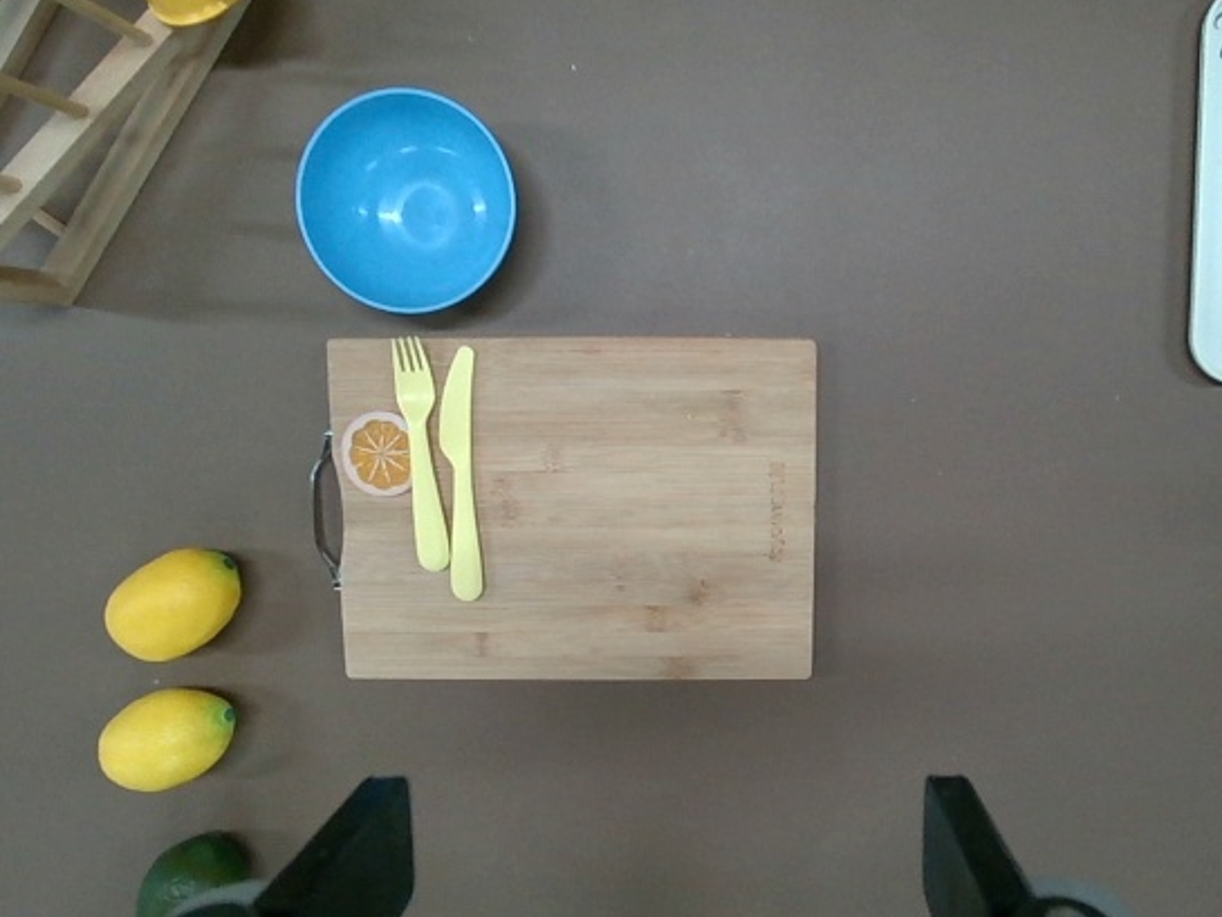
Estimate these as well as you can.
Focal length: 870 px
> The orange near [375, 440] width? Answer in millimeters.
Around 47 millimetres
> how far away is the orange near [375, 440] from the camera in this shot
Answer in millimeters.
Around 582 millimetres
